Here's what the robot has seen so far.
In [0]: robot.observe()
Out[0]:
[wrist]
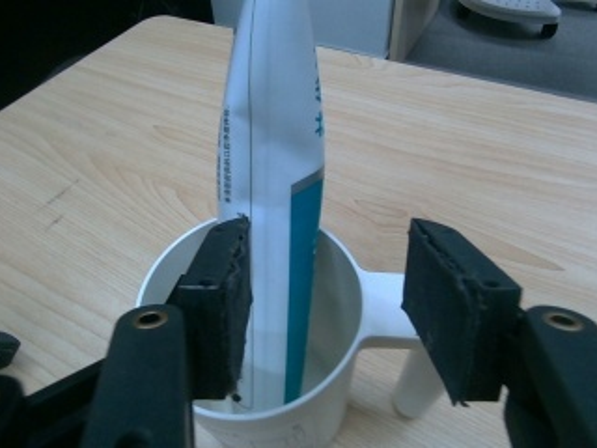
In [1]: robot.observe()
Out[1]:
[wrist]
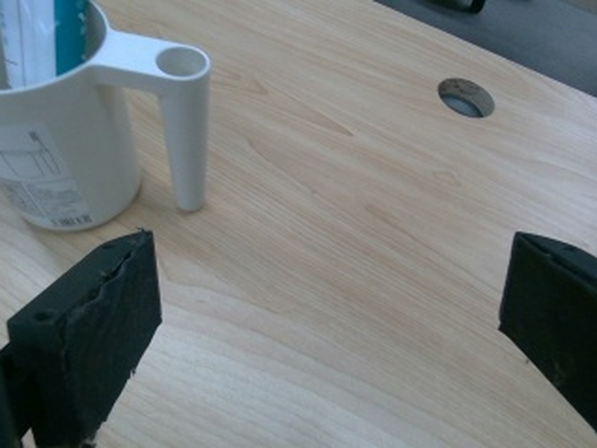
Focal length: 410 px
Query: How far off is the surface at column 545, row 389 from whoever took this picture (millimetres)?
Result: 213 mm
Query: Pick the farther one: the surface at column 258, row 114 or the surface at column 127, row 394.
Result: the surface at column 258, row 114
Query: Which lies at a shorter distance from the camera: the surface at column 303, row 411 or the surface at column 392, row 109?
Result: the surface at column 303, row 411
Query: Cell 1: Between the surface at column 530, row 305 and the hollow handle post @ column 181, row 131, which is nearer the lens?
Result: the surface at column 530, row 305
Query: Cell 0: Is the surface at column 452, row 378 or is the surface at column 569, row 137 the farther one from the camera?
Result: the surface at column 569, row 137
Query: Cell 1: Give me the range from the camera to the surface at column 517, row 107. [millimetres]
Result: 345 mm
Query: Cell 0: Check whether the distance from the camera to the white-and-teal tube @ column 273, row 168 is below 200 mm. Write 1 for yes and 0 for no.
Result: 1
